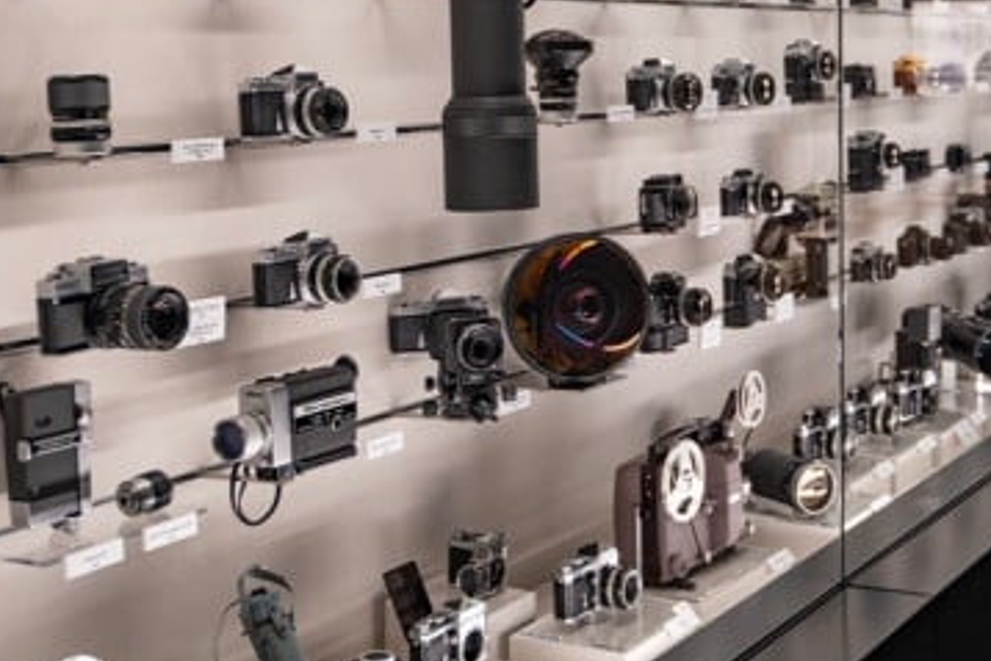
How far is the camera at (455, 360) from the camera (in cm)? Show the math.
Endpoints: (387, 345), (506, 345)
Actual size ≈ 19.2 cm
Apparent size = 506 − 387 = 119 px
Focal length ≈ 1620 px
Depth = focal length × actual size ÷ apparent size = 1620 × 19.2 ÷ 119 = 261.4 cm
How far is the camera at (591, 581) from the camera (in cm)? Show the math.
Endpoints: (550, 587), (643, 588)
Actual size ≈ 15.3 cm
Apparent size = √((643 − 550)² + (588 − 587)²) = 93 px
Depth = focal length × actual size ÷ apparent size = 1620 × 15.3 ÷ 93 = 266.5 cm
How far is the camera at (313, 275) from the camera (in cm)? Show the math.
Endpoints: (251, 270), (362, 270)
Actual size ≈ 15.8 cm
Apparent size = 362 − 251 = 111 px
Depth = focal length × actual size ÷ apparent size = 1620 × 15.8 ÷ 111 = 230.6 cm
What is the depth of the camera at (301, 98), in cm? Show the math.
Endpoints: (237, 102), (349, 102)
Actual size ≈ 16.3 cm
Apparent size = 349 − 237 = 112 px
Depth = focal length × actual size ÷ apparent size = 1620 × 16.3 ÷ 112 = 235.8 cm
